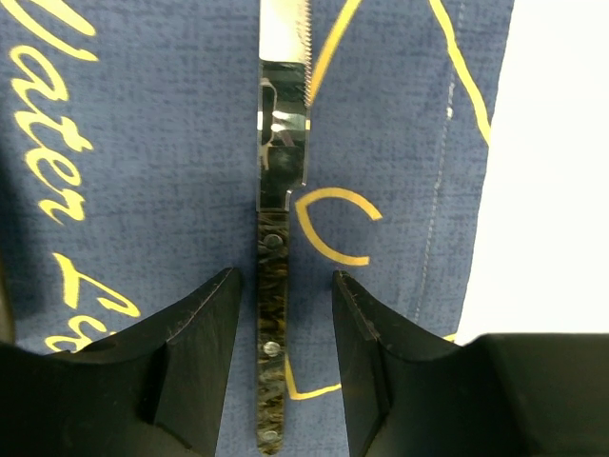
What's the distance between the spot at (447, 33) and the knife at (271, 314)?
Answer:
approximately 124 mm
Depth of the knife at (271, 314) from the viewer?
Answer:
approximately 149 mm
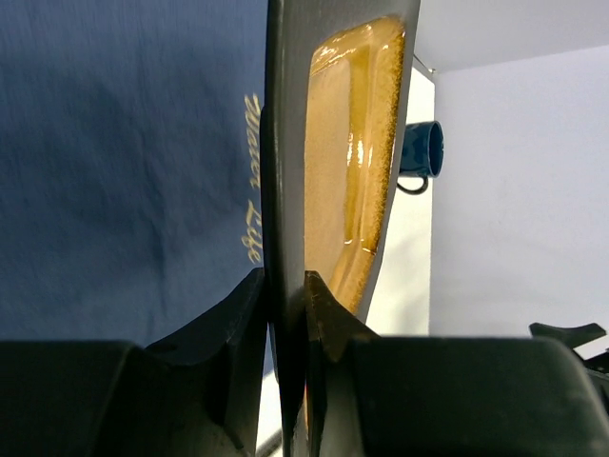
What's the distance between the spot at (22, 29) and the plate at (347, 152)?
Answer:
approximately 184 mm
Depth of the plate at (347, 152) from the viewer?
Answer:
approximately 212 mm
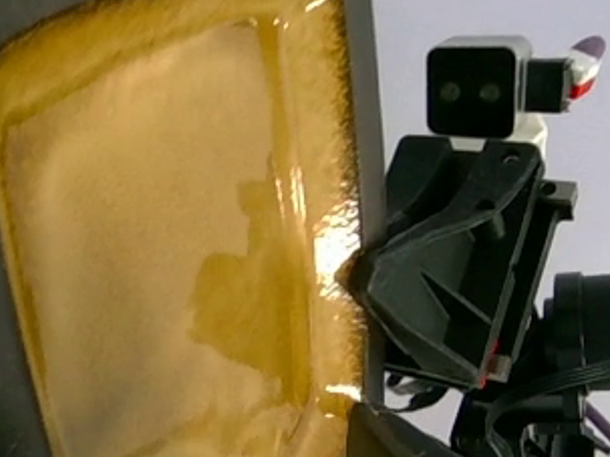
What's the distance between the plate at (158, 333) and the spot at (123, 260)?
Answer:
approximately 20 mm
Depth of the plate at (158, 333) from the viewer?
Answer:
approximately 151 mm
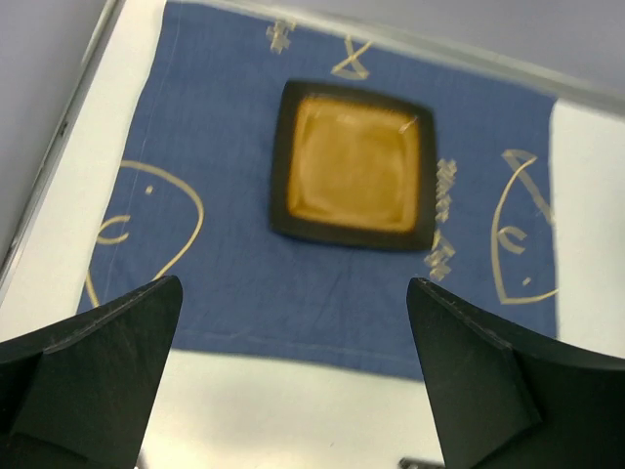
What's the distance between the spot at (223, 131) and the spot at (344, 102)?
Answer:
approximately 153 mm
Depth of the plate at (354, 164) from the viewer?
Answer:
approximately 462 mm
